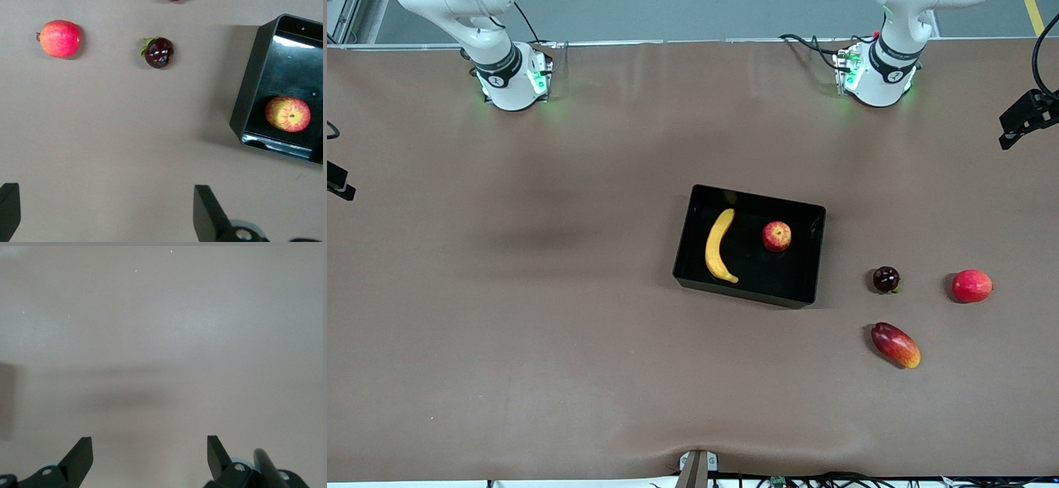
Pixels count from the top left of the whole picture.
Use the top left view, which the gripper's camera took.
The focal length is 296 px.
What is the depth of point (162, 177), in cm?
65.0
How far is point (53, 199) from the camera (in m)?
0.67
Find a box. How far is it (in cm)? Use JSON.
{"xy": [250, 93], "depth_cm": 53.6}
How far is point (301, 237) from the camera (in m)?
0.65
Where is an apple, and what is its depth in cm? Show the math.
Pixel: (287, 114)
Endpoints: (282, 130), (293, 97)
Span in pixels = sqrt((293 - 282)^2 + (130 - 97)^2) = 35 px
Actual span: about 6.7 cm
Depth = focal length * actual span / span in pixels = 296 * 6.7 / 35 = 56.7 cm
